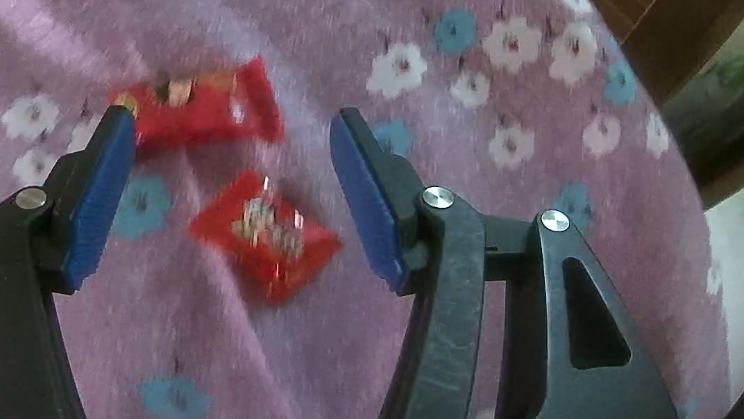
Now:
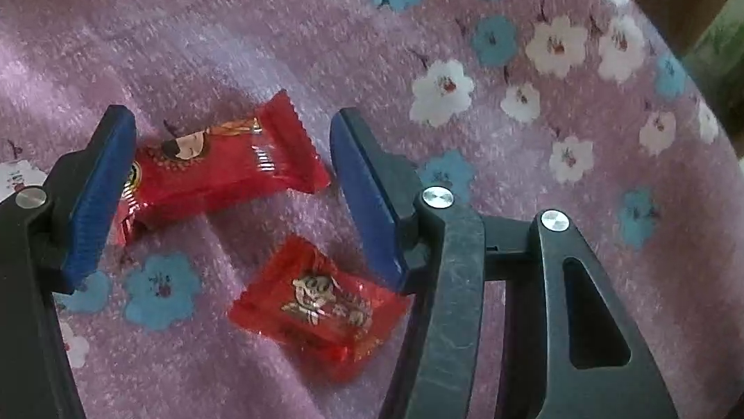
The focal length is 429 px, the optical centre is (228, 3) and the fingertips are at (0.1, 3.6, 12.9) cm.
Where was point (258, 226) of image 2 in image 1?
[224, 162]
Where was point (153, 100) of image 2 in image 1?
[152, 50]
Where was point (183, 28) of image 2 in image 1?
out of view
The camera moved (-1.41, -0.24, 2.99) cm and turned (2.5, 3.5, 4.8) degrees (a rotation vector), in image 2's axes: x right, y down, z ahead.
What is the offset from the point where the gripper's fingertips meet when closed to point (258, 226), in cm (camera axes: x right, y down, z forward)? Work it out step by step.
Same point in image 1: (224, 162)
Lens distortion: noticeable, but triangulation still works here
Corrected for the turn = (224, 162) rotated by (-2.5, -3.5, -4.8) degrees = (212, 185)
Disparity in x = 212 − 258 = -46 px
Pixels from centre = 212 − 228 = -16 px
Depth = (focal length × move right − pixels from centre × move ahead) ÷ disparity = (429 × (-1.41) − (-16) × 2.99) ÷ (-46) = (-604.89 − (-47.84)) ÷ (-46) = -557.05 ÷ (-46) = 12.1 cm
Right of the camera ≈ 0.9 cm
Down from the camera ≈ 6.9 cm
From the fingertips = (right, down, depth) − fingertips = (0.9, 6.9, 12.1) − (0.1, 3.6, 12.9) = (0.8, 3.3, -0.8) cm
If I closed now, would that point be between the fingertips? no
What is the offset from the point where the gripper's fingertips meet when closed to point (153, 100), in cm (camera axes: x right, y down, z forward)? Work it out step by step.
Same point in image 1: (152, 50)
Lens distortion: too large to triangulate
Estimated depth ≈ 14.2 cm
Right of the camera = (x − centre x) × depth ÷ focal length = (153 − 228) × 14.2 ÷ 429 = -2.5 cm
Down from the camera = (y − centre y) × depth ÷ focal length = (100 − 3) × 14.2 ÷ 429 = 3.2 cm
From the fingertips = (right, down, depth) − fingertips = (-2.5, 3.2, 14.2) − (0.1, 3.6, 12.9) = (-2.6, -0.4, 1.3) cm
If I closed now, would that point be between the fingertips? maybe
